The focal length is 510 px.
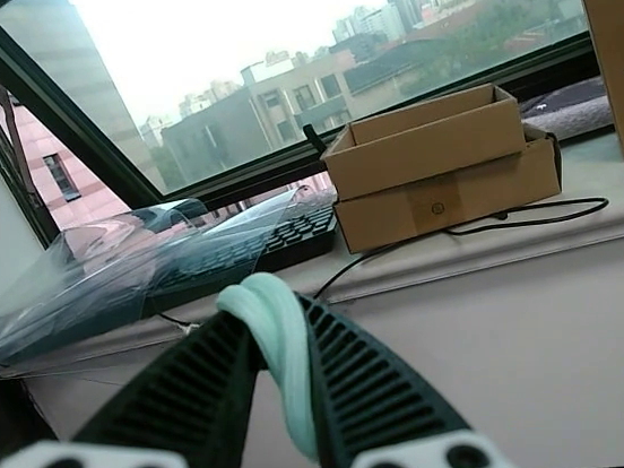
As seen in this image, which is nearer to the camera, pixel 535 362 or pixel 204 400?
pixel 204 400

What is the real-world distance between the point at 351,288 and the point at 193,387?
0.344 meters

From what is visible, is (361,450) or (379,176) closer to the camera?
(361,450)

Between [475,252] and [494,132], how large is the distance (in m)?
0.092

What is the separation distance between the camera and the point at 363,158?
0.382 m

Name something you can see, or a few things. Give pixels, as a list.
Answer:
- keyboard (275,232)
- white wall (511,346)

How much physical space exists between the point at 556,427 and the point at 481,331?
0.379ft

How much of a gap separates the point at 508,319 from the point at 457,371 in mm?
68

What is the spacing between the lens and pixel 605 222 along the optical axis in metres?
0.359

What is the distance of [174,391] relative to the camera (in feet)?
0.313

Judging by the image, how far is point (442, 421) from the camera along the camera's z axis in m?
0.087

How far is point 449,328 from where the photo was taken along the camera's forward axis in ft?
1.451

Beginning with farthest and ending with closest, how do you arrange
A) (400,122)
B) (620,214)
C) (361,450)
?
(400,122)
(620,214)
(361,450)

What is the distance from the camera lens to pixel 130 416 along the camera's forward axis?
0.089 meters

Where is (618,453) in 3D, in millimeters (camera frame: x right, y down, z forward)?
(268, 192, 455)

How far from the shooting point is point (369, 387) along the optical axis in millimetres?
96

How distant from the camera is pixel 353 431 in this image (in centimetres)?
8.8

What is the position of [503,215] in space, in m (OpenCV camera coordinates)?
(0.147, -0.014, 0.396)
